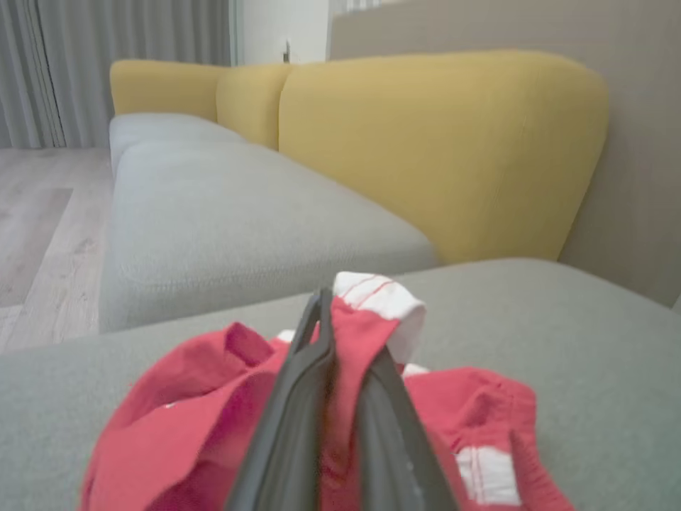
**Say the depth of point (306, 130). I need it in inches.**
I'd estimate 49.3 in.

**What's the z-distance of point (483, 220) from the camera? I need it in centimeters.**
The depth is 66.0 cm.

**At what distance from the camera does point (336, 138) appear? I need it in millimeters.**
Somewhere near 1061 mm.

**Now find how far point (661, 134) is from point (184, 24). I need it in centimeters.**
roughly 346.4 cm

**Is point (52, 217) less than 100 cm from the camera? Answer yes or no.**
No.

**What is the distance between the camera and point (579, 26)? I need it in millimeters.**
It's roughly 743 mm from the lens.

